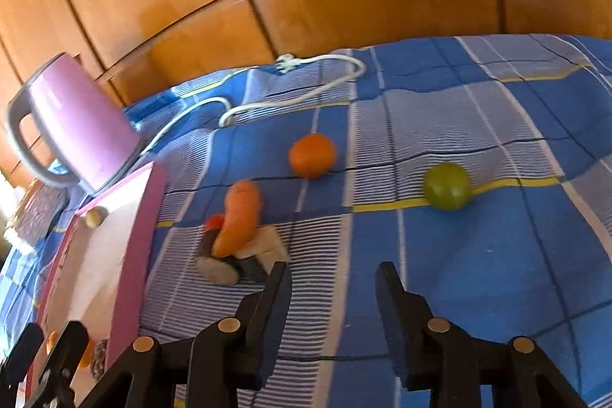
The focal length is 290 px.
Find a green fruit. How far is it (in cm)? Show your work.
Pixel: (447, 187)
Opposite edges: (448, 162), (448, 210)
Span in the image = 210 - 162 = 48 px
Real span ≈ 3.1 cm
Distance from the camera = focal length * real span / span in the image = 290 * 3.1 / 48 = 18.7 cm
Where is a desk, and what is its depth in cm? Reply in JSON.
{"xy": [530, 264], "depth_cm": 14.0}
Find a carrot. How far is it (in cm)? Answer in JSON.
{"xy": [239, 222], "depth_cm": 17.8}
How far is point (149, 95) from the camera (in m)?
0.509
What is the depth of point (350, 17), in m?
0.400
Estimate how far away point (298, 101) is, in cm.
31.1
